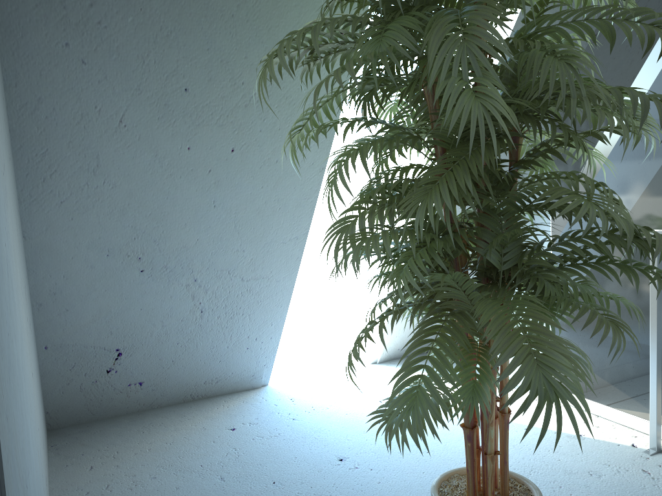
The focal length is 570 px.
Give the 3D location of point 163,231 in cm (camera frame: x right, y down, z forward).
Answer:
(-65, -6, 223)

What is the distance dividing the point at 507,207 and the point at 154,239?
1.41m

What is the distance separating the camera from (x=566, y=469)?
6.94ft

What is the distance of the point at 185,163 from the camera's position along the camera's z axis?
6.78 feet

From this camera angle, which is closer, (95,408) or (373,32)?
(373,32)

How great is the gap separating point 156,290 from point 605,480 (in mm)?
1864

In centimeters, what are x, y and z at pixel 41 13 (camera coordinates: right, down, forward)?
(-79, -64, 157)

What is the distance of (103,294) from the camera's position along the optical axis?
2.31 m

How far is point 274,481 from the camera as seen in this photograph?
7.00 feet

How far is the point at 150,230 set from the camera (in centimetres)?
220

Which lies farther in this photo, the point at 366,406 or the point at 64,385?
the point at 366,406

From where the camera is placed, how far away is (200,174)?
2.12 metres

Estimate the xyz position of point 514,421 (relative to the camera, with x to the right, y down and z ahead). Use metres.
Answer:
(0.82, 0.78, 2.57)

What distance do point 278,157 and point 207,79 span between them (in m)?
0.44

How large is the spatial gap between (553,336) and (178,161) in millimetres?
1463

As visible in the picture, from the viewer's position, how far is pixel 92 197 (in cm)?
201

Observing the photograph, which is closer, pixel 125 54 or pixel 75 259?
pixel 125 54

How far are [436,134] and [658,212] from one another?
1424mm

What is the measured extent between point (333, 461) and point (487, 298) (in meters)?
1.31

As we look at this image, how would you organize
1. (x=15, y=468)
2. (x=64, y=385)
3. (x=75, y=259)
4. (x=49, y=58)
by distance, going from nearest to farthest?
1. (x=15, y=468)
2. (x=49, y=58)
3. (x=75, y=259)
4. (x=64, y=385)

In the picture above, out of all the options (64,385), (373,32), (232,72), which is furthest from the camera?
(64,385)

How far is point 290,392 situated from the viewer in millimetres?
3081

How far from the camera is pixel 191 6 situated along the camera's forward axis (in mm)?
1719
